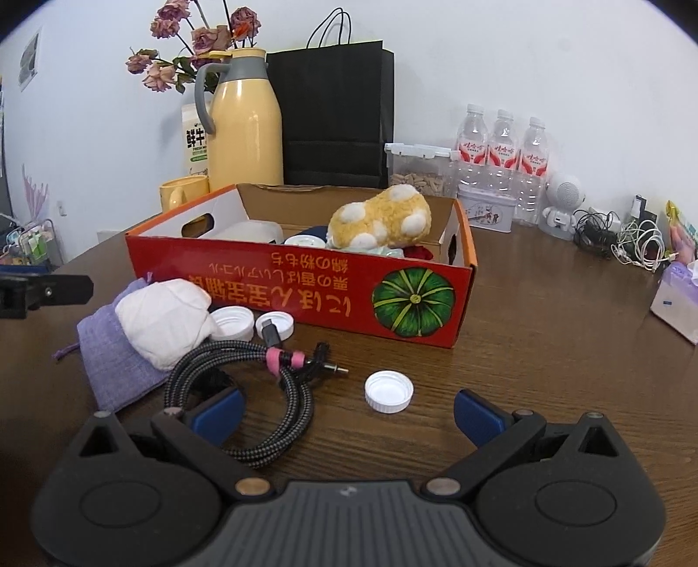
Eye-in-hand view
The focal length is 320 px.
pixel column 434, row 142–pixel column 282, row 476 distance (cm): 65.3
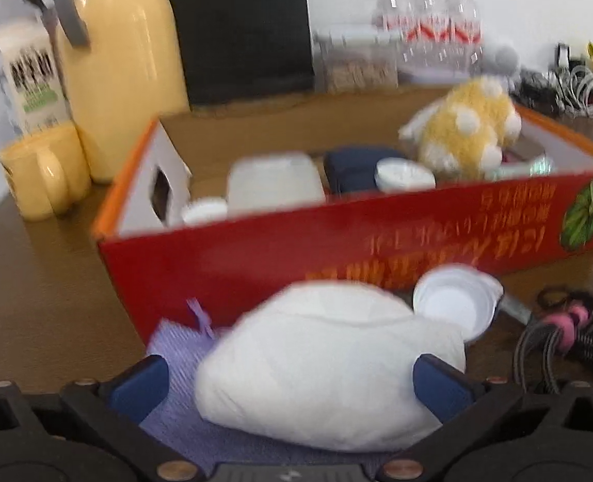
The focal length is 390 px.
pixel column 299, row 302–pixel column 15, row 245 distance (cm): 30.7
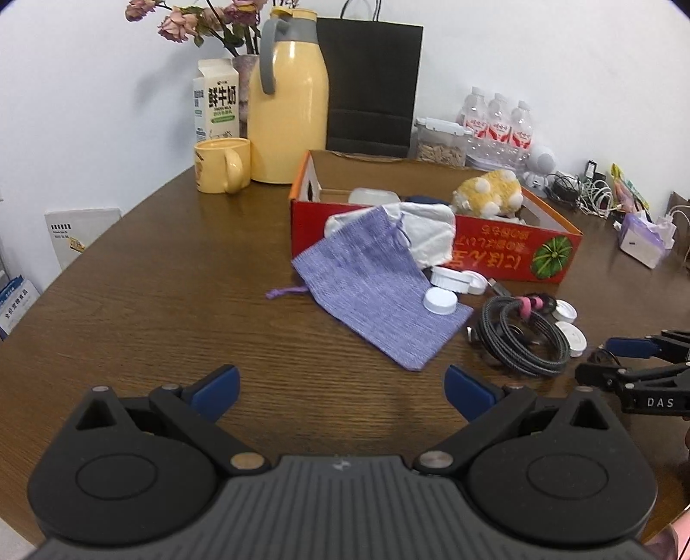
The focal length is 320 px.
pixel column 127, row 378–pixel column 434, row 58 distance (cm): 79.6
